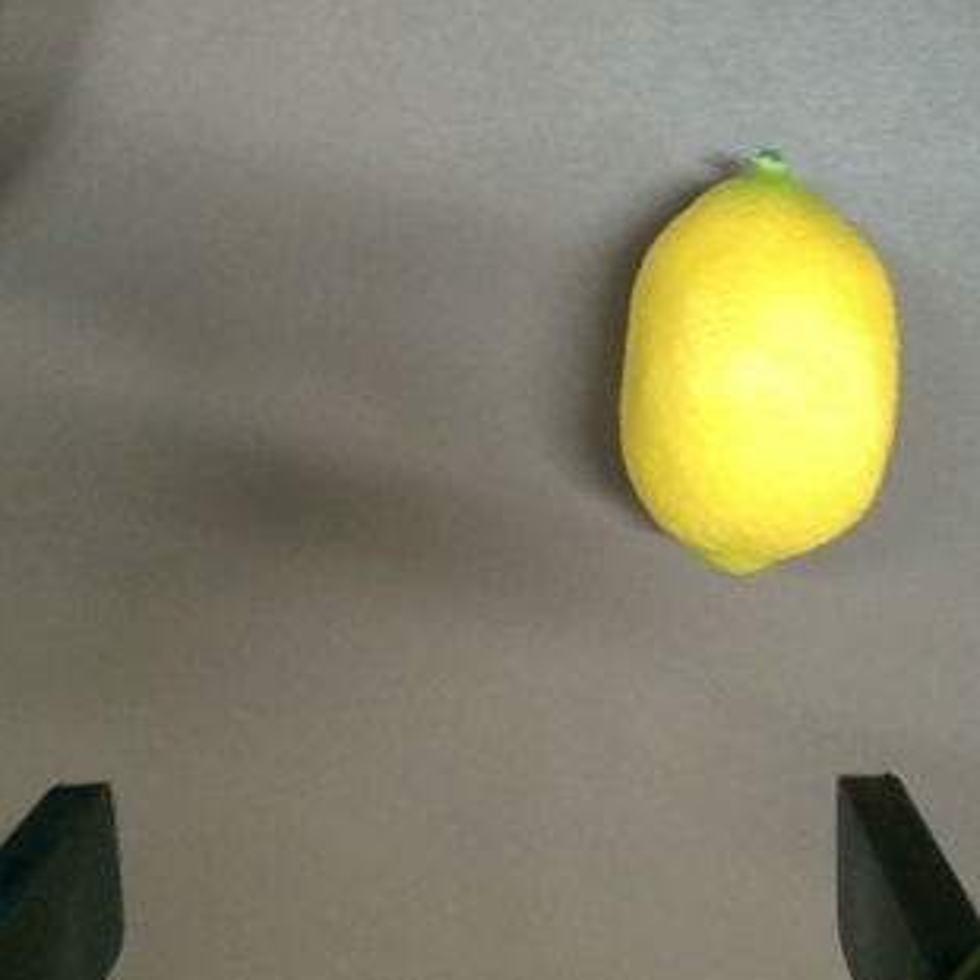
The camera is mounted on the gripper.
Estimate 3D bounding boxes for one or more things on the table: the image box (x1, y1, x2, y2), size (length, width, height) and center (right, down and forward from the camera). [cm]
- yellow lemon: [620, 152, 898, 572]; [8.5, 5.5, 6.0]; [5.7, -3.0, 27.0] cm

